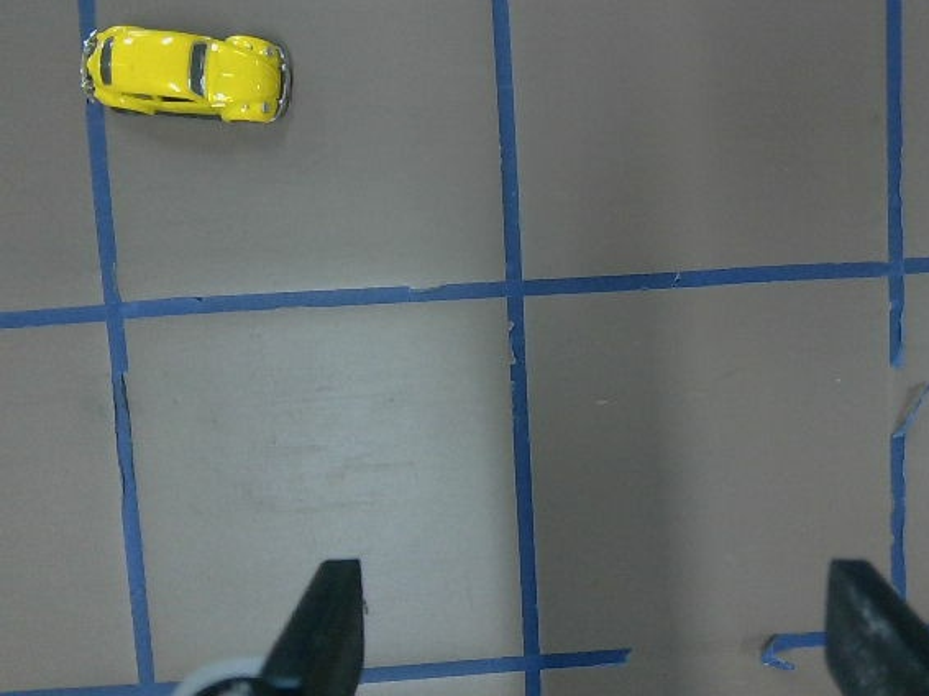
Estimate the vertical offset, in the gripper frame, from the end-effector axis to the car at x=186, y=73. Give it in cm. up 15.9 centimeters
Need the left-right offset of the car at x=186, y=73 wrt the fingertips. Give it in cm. left 20.5 centimeters
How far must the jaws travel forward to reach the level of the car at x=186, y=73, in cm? 28.3 centimeters
